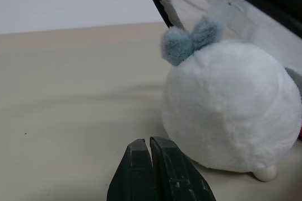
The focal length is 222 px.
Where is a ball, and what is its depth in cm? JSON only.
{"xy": [231, 106], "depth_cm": 11.2}
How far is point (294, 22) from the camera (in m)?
0.074
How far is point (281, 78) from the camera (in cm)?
11.3
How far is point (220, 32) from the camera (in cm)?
11.6
